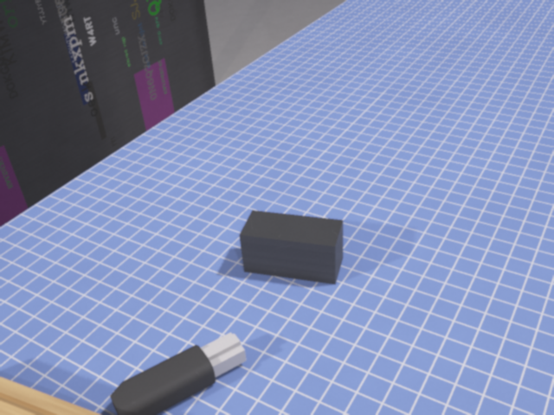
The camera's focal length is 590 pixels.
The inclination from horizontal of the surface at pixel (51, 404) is 0 deg.
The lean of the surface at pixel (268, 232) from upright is 90 deg.
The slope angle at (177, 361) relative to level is 1 deg.
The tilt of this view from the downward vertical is 55 deg.
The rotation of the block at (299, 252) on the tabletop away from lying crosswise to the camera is 16 deg.
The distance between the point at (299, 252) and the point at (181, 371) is 8cm.
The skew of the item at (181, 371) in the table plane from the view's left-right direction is 33 deg.
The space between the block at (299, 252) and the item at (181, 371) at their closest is 5cm.
